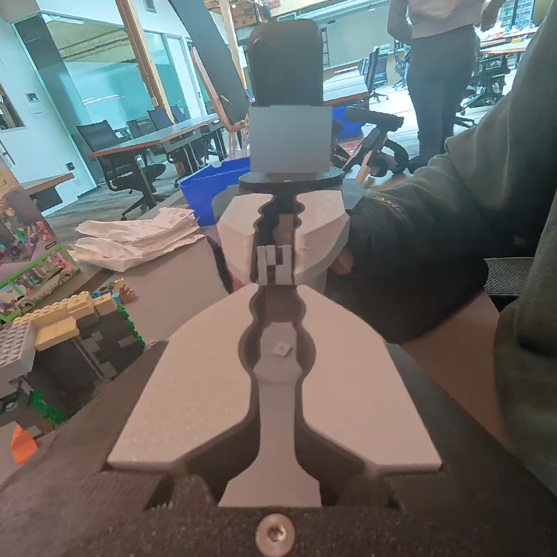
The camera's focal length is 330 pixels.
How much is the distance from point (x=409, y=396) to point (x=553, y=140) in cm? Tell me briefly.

30.5 cm

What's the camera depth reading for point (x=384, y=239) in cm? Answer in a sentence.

I'd estimate 32.1 cm.

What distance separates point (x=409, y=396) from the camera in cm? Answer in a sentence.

The camera is 7.5 cm from point (x=409, y=396).

